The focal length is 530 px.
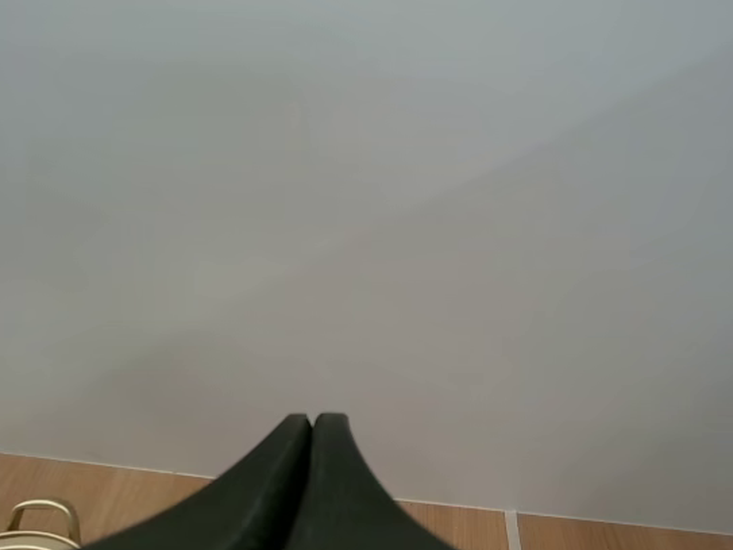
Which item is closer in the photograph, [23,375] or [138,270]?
[138,270]

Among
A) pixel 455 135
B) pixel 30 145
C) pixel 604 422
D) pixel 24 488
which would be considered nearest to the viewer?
pixel 455 135

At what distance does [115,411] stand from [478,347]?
0.34m

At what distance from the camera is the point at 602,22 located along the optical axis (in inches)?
10.30

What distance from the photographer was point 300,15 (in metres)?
0.27

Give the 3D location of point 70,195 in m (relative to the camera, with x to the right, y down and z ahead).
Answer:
(-0.197, -0.053, 0.351)

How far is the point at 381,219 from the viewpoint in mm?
340

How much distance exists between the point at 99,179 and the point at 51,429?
309mm

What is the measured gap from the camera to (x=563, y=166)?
30.7cm

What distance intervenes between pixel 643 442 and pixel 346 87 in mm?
388

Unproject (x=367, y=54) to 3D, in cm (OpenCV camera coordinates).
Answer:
(0.1, -11.7, 28.1)

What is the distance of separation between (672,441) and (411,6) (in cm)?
41.1

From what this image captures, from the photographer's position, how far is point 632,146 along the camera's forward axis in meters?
0.30

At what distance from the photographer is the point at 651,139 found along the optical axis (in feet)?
0.96

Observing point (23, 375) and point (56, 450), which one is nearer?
point (23, 375)

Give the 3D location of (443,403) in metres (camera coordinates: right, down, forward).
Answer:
(0.065, 0.109, 0.438)

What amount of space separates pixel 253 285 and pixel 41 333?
0.654 ft

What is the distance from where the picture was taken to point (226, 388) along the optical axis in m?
0.45

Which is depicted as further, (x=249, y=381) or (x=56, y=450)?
(x=56, y=450)

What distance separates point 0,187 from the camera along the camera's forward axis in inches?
13.88

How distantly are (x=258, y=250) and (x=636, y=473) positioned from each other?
0.40m

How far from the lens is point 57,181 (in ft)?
1.14

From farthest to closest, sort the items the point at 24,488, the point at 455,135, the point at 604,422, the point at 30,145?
the point at 24,488 > the point at 604,422 > the point at 30,145 > the point at 455,135
